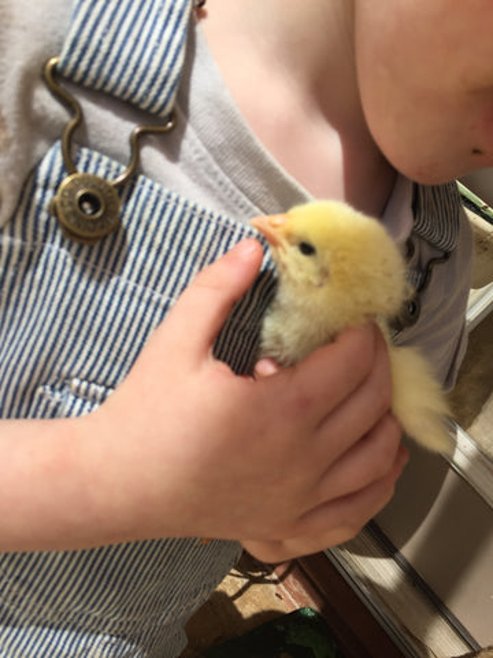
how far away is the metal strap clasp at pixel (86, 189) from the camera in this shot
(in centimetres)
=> 23.8
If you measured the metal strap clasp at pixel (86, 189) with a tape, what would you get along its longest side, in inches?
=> 2.0
